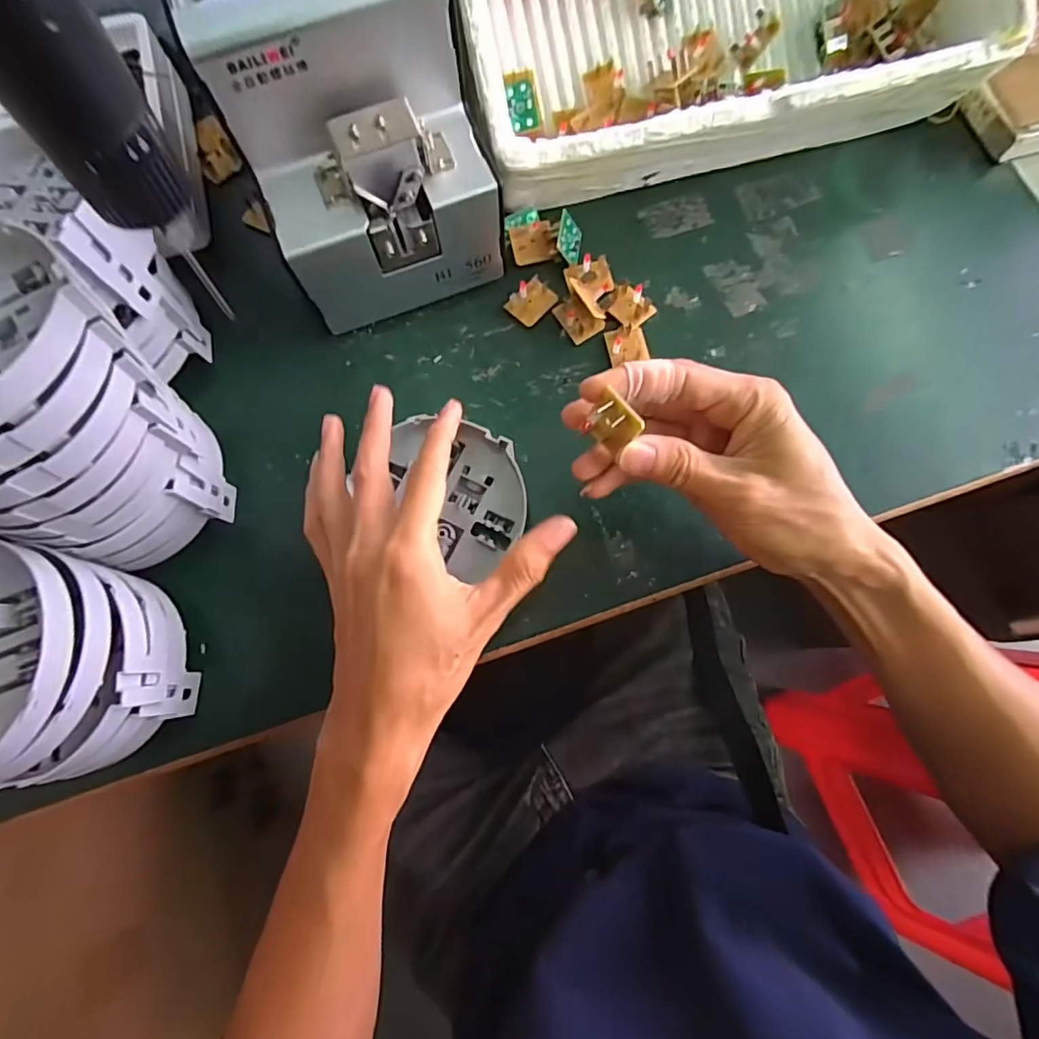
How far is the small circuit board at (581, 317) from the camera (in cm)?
34.9
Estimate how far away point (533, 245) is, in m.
0.363
